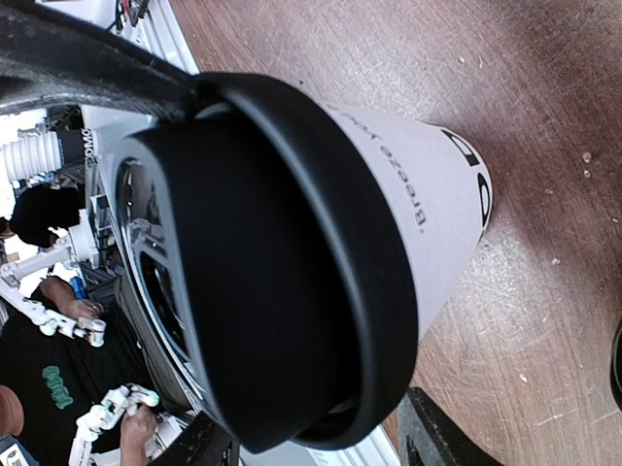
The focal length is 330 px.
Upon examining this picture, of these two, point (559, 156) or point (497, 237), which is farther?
point (497, 237)

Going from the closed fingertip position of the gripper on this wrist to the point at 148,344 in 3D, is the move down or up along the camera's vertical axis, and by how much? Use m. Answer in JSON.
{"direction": "down", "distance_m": 0.236}

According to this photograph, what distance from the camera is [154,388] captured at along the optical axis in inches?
29.92

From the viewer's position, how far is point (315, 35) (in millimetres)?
162

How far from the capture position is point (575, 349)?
11.0 cm

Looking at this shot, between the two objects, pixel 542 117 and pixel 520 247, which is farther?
pixel 520 247

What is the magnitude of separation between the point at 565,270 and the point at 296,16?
0.191 meters

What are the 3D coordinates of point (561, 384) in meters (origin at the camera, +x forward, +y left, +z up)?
(0.117, -0.119, -0.075)

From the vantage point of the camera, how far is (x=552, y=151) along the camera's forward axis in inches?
4.03

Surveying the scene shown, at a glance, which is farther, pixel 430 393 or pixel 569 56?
pixel 430 393

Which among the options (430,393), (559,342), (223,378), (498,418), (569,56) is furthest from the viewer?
(430,393)

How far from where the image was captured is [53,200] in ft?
6.643

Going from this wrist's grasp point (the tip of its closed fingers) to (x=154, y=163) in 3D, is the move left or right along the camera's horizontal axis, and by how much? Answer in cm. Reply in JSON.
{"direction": "left", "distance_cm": 2.4}

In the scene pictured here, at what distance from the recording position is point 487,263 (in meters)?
0.134

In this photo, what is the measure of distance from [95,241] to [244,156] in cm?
96.0

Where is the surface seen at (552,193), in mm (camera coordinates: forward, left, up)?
(107, -93, 15)

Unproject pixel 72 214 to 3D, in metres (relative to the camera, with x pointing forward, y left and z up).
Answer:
(2.082, 1.889, 0.128)

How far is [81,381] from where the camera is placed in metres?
0.689

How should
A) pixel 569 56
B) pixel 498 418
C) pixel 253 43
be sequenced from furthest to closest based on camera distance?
pixel 253 43 → pixel 498 418 → pixel 569 56

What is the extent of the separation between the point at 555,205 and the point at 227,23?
0.787 feet

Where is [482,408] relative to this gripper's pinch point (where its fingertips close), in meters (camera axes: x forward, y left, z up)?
(0.059, -0.092, -0.046)

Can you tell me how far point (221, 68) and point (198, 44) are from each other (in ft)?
0.154

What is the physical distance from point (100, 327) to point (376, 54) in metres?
0.910

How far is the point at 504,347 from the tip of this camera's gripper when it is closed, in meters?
0.100

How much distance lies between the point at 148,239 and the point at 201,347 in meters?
0.037

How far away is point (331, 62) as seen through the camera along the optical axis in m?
0.161

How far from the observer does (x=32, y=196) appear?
1.913 meters
